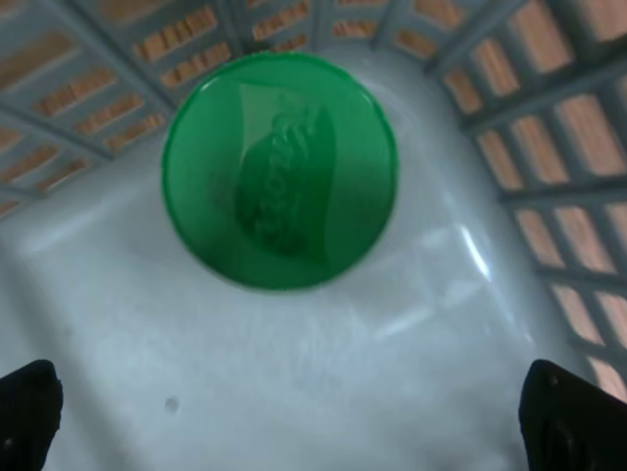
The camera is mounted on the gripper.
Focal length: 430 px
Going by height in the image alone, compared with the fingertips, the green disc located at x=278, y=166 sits higher.
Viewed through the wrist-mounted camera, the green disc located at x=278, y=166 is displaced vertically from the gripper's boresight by 3.7 cm up.
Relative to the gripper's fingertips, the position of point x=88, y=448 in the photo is lower.
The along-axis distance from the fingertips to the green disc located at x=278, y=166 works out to 4.7 cm.
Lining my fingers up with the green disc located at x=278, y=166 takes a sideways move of 0.3 cm right.
